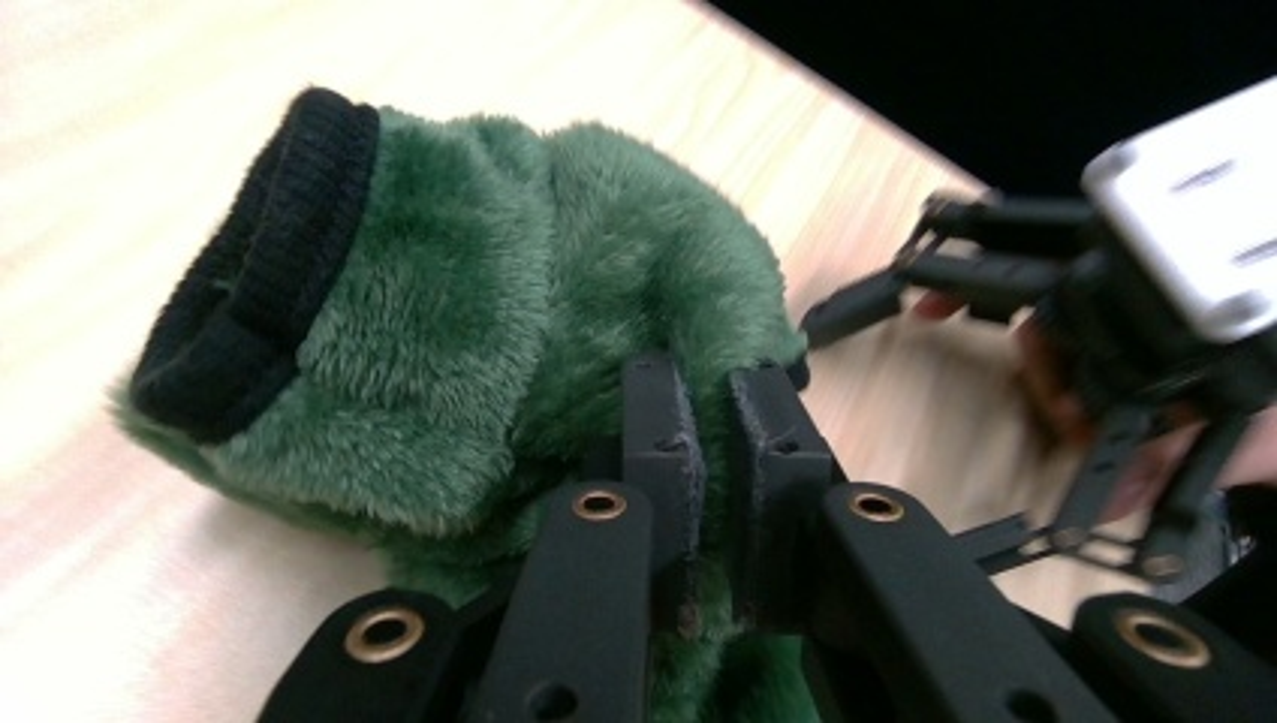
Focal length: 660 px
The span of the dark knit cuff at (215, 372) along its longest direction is 5.2 cm.
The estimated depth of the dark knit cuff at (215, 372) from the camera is 9.0 cm.
